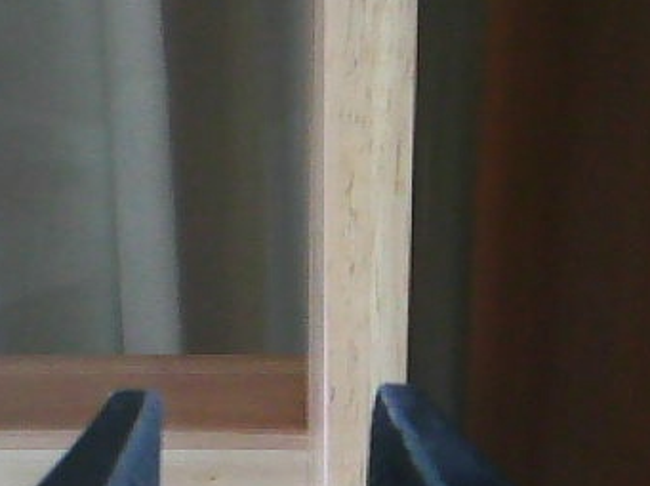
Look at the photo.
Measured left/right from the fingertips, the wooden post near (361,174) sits 1.7 centimeters to the right.
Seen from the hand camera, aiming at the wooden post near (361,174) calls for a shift up.
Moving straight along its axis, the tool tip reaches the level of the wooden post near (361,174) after 4.5 centimeters.
